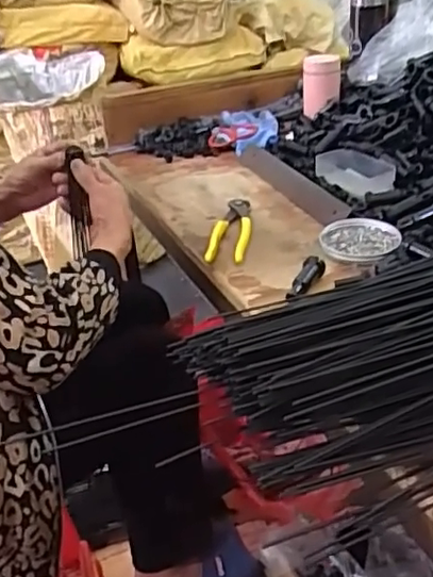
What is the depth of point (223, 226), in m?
0.808
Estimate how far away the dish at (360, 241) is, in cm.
76.4
